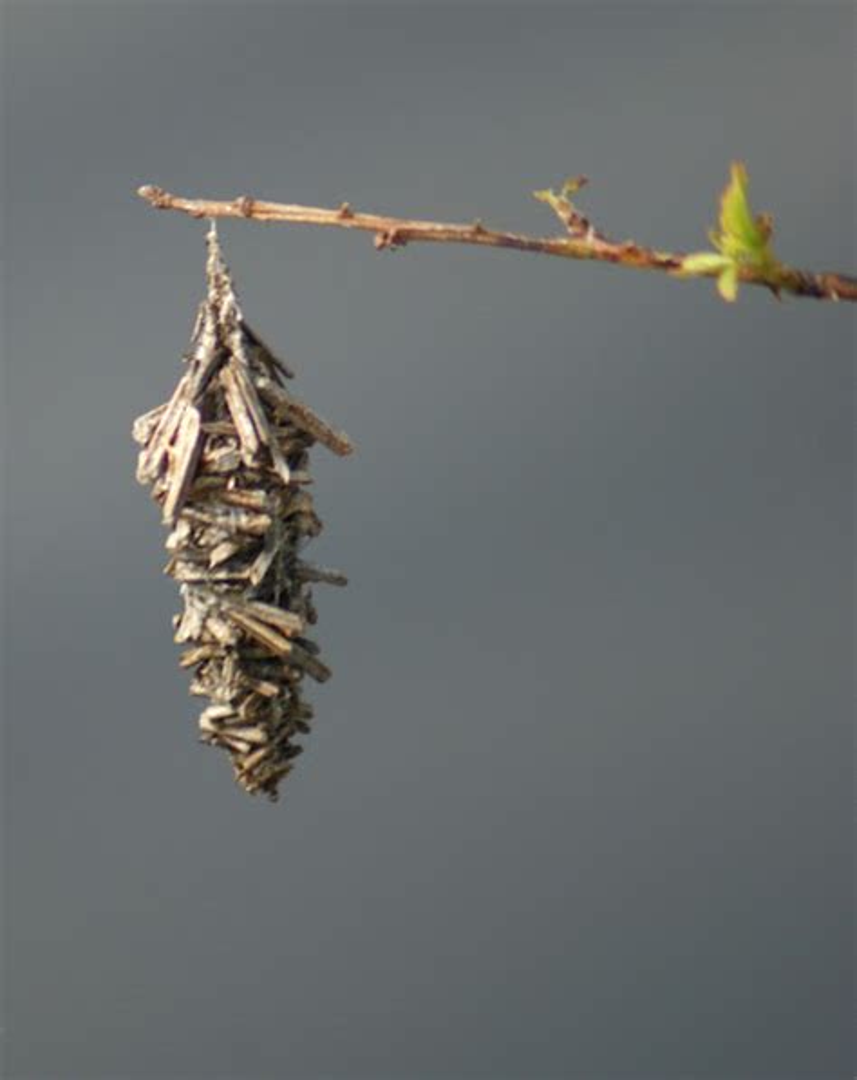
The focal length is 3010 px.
Operator: I need the length of the stick bundle. (Unit: centimetres)
Robot: 4.3 centimetres
Operator: Estimate the real-world distance between the green leaf at (742, 225) and the stick bundle at (243, 534). (Unit: centimetres)
Robot: 4.7 centimetres
